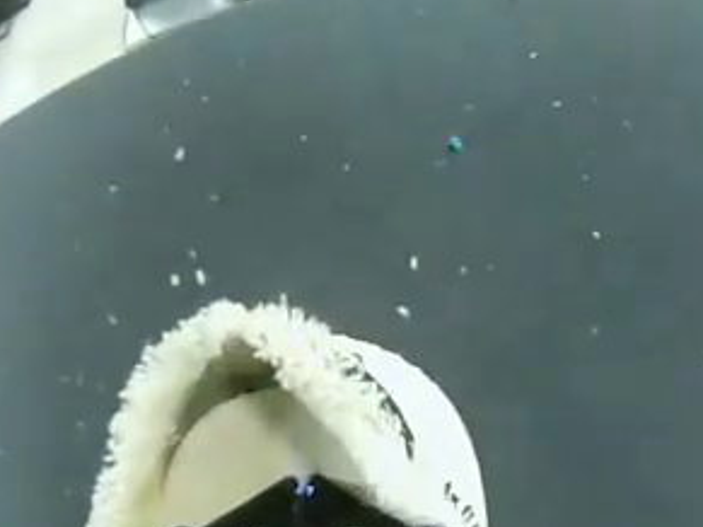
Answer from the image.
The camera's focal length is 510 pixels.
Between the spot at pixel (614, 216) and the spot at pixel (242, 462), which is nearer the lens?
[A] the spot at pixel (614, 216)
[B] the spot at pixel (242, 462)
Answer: [B] the spot at pixel (242, 462)
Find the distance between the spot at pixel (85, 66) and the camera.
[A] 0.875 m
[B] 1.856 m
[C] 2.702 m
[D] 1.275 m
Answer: [D] 1.275 m
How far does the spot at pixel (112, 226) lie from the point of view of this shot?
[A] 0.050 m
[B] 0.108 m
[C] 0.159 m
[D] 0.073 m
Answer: [C] 0.159 m
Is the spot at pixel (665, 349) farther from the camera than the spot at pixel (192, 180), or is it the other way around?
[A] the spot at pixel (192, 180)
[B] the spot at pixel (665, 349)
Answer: [A] the spot at pixel (192, 180)
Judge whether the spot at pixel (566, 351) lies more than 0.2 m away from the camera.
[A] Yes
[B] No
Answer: [B] No
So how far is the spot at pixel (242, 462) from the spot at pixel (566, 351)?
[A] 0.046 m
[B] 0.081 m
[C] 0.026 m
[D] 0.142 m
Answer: [B] 0.081 m
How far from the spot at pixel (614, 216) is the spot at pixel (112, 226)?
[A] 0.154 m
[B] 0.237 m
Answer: [A] 0.154 m
